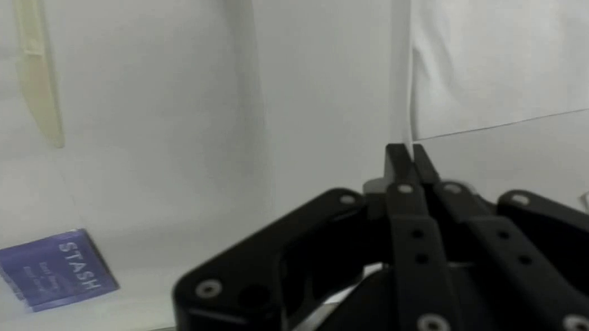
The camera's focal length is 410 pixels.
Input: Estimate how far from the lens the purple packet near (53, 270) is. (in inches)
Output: I'd estimate 13.2 inches.
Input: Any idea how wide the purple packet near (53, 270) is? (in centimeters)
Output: roughly 8.2 centimeters
